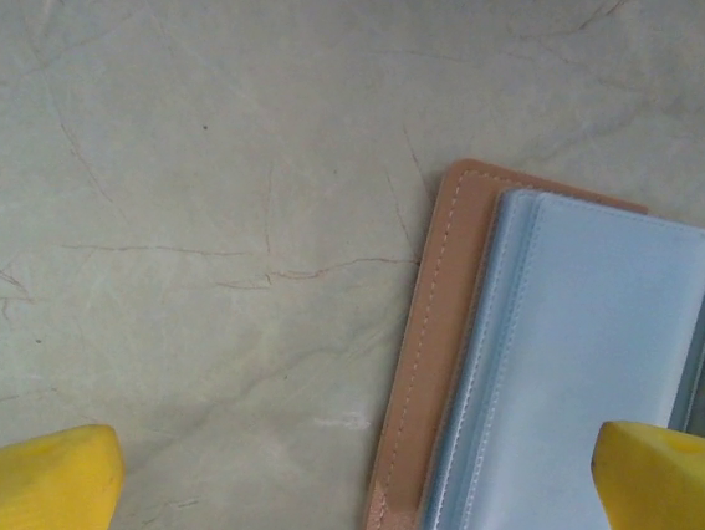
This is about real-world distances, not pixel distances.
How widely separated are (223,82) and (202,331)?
56 millimetres

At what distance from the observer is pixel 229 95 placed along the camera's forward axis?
0.352 ft

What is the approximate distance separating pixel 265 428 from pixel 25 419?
0.05 metres

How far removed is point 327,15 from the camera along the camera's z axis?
110 millimetres

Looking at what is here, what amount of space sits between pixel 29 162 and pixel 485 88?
4.11 inches

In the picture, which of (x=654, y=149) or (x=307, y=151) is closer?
(x=307, y=151)

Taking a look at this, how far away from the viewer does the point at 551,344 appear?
119 mm

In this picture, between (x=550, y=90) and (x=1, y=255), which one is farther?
(x=550, y=90)

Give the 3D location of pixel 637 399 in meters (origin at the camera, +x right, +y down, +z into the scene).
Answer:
(0.075, 0.036, 0.127)

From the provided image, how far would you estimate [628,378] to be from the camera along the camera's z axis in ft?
0.41

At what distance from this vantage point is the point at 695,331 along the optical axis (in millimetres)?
134

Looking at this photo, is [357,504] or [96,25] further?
[357,504]

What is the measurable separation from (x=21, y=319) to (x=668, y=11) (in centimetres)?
17.6

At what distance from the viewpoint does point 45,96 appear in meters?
0.10

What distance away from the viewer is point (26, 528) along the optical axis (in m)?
0.07

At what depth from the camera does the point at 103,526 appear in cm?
8.7

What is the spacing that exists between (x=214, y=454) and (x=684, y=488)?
0.312ft

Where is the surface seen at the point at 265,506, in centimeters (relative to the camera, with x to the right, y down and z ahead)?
(-2.2, 6.1, 12.2)

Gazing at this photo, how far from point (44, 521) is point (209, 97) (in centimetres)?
8.4

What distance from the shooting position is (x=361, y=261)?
0.12 meters

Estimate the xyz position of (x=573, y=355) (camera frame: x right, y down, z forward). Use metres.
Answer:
(0.055, 0.023, 0.121)
